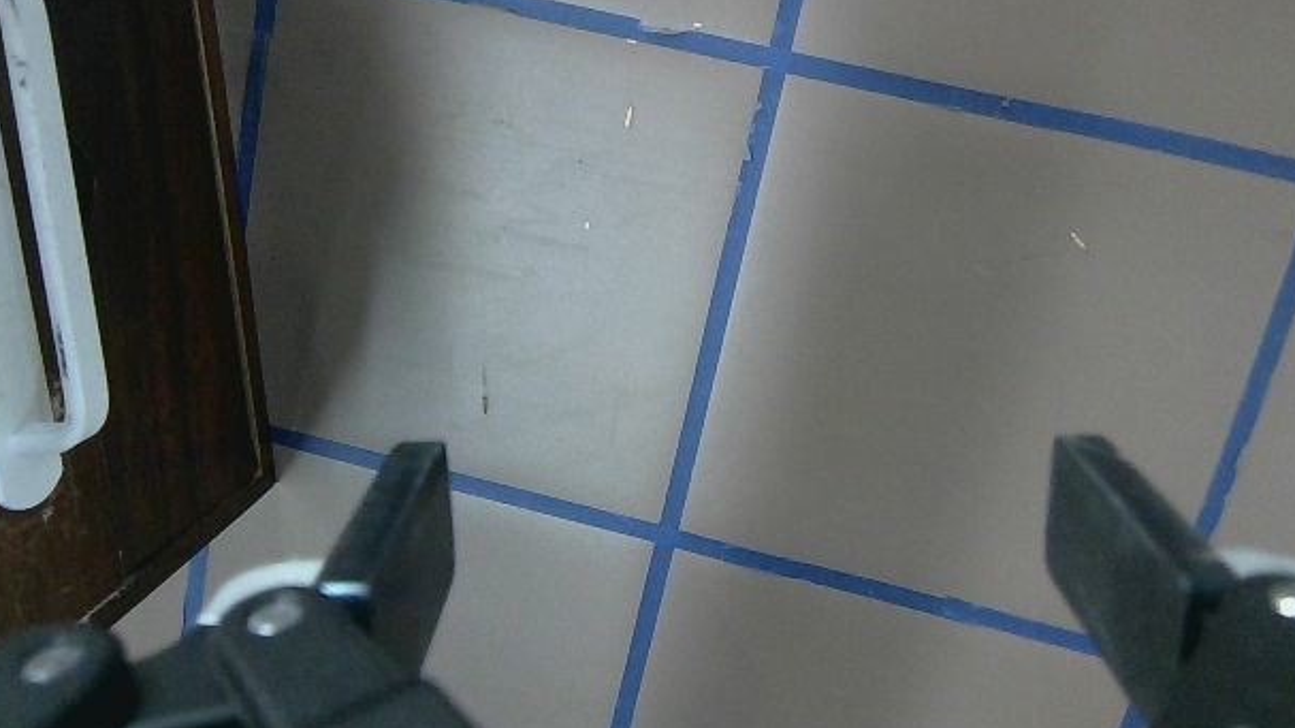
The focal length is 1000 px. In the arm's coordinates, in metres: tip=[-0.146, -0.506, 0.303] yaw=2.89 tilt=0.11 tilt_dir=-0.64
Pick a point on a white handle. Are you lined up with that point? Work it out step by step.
White handle: pixel (24, 445)
Spot straight below the gripper: (780, 200)
Error right in the picture ≈ -0.245 m
Error up in the picture ≈ -0.057 m
Picture right, in the arm's axes = (cos(yaw), sin(yaw)) = (cos(2.89), sin(2.89)) = (-0.969, 0.249)
Picture up, in the arm's axes = (-sin(yaw), cos(yaw)) = (-0.249, -0.969)
Move = error right × picture right + error up × picture up = -0.245 × (-0.969, 0.249) + (-0.057) × (-0.249, -0.969) = (0.252, -0.006) m
New position = tip + move = (-0.146, -0.506) + (0.252, -0.006) = (0.106, -0.512) m
Length of the move = √(0.252² + (-0.006)²) = 0.252 m
Lined up (within 0.02 m)? 0.252 ≥ 0.02, so no
